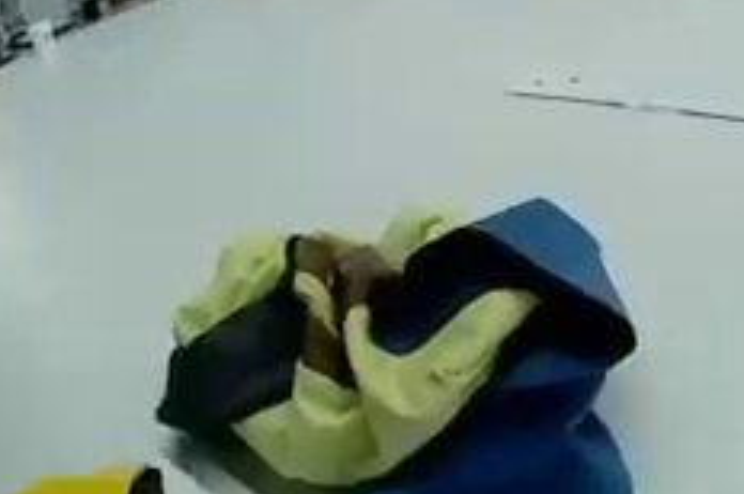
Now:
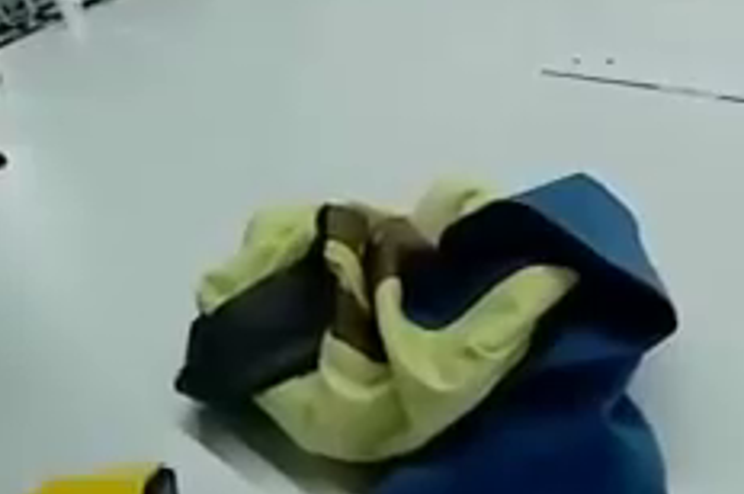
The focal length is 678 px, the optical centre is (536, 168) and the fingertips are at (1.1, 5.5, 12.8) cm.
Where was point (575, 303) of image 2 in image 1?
[536, 326]
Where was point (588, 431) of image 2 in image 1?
[554, 449]
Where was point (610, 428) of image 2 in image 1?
[576, 445]
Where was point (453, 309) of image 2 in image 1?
[419, 335]
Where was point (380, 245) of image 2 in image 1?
[347, 274]
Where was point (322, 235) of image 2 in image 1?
[291, 266]
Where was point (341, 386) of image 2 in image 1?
[314, 413]
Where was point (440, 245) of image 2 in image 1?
[405, 273]
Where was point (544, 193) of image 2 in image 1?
[503, 219]
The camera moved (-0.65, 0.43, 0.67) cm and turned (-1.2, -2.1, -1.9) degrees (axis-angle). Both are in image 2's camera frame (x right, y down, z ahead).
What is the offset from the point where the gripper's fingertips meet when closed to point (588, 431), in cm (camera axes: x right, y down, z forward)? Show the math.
In image 1: (554, 449)
Lens distortion: too large to triangulate
Estimated depth ≈ 22.3 cm
Right of the camera ≈ 1.8 cm
Down from the camera ≈ 9.1 cm
Offset = (right, down, depth) - fingertips = (1.8, 9.1, 22.3) - (1.1, 5.5, 12.8) = (0.7, 3.6, 9.5) cm
Between the fingers? no
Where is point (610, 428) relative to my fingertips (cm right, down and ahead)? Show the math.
In image 1: (576, 445)
Lens distortion: too large to triangulate
Estimated depth ≈ 22.6 cm
Right of the camera ≈ 2.6 cm
Down from the camera ≈ 9.2 cm
Offset = (right, down, depth) - fingertips = (2.6, 9.2, 22.6) - (1.1, 5.5, 12.8) = (1.5, 3.7, 9.8) cm
Between the fingers? no
